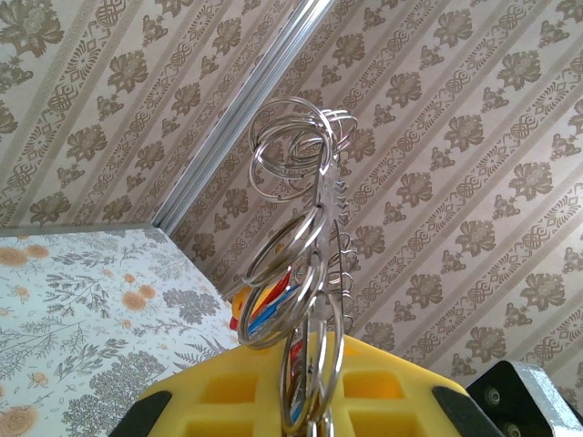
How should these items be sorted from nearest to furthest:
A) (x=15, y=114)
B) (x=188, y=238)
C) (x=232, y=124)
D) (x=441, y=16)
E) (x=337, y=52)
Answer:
(x=15, y=114), (x=441, y=16), (x=337, y=52), (x=232, y=124), (x=188, y=238)

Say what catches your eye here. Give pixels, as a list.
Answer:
- disc (320, 208)

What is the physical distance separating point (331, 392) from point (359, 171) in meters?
0.686

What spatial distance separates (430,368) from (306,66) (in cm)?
66.6

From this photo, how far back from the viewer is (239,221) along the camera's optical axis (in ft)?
2.695

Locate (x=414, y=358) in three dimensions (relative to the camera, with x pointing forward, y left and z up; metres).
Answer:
(0.689, -0.235, -0.272)

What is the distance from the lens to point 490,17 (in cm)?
63.8

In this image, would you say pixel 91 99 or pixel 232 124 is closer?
pixel 91 99

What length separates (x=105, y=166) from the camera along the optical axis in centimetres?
63.1

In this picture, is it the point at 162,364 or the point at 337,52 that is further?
the point at 337,52

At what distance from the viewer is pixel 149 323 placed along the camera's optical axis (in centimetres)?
56.9

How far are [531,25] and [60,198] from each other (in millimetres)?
872

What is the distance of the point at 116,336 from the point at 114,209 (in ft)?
1.032

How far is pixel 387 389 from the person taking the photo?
7.0 cm

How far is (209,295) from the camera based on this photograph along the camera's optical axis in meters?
0.741

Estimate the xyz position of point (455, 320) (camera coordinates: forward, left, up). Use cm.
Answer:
(66.4, -30.2, -19.2)

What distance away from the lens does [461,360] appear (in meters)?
0.660

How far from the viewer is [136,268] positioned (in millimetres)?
658
